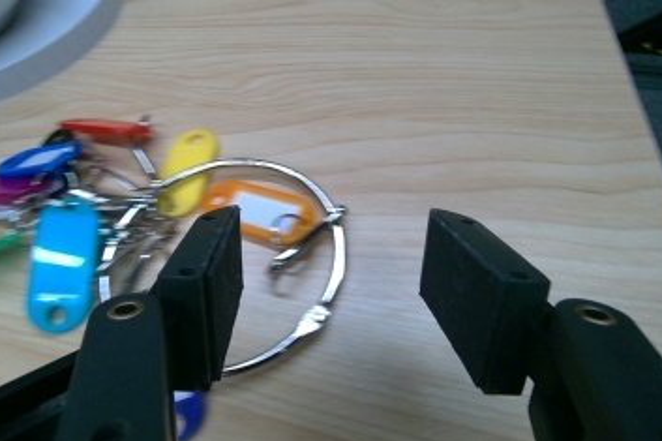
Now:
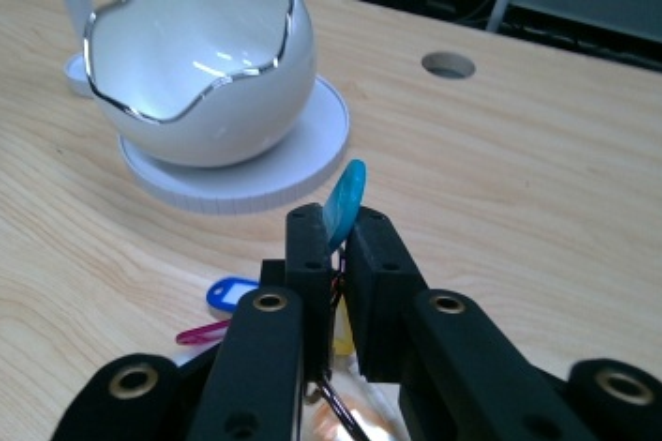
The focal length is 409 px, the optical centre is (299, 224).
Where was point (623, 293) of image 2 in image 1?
[422, 45]
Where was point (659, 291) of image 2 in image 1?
[455, 32]
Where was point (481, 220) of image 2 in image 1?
[271, 26]
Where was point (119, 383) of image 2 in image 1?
on the gripper
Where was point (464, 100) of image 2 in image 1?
out of view
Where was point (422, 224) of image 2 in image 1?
[208, 47]
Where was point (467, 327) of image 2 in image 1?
on the gripper
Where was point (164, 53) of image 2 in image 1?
out of view
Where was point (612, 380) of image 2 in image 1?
on the gripper
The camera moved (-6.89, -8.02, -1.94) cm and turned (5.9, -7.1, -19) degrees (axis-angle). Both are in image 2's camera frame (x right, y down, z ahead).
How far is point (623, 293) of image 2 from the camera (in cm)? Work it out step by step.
Match in image 1: (422, 45)
Lens distortion: small
Without the rotation = (422, 45) rotated by (-5.9, 7.1, 19) degrees = (520, 143)
Shift in y = 143 - 293 = -150 px
Pixels from centre = 143 - 224 = -81 px
Depth = (focal length * move down - pixels from centre * move ahead) / shift = (409 * (-8.02) - (-81) * (-1.94)) / (-150) = (-3280.18 - 157.14) / (-150) = -3437.32 / (-150) = 22.9 cm
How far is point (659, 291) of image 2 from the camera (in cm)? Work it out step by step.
Match in image 1: (455, 32)
Lens distortion: small
Without the rotation = (455, 32) rotated by (-5.9, 7.1, 19) degrees = (559, 140)
Shift in y = 140 - 291 = -151 px
Pixels from centre = 140 - 224 = -84 px
Depth = (focal length * move down - pixels from centre * move ahead) / shift = (409 * (-8.02) - (-84) * (-1.94)) / (-151) = (-3280.18 - 162.96) / (-151) = -3443.14 / (-151) = 22.8 cm
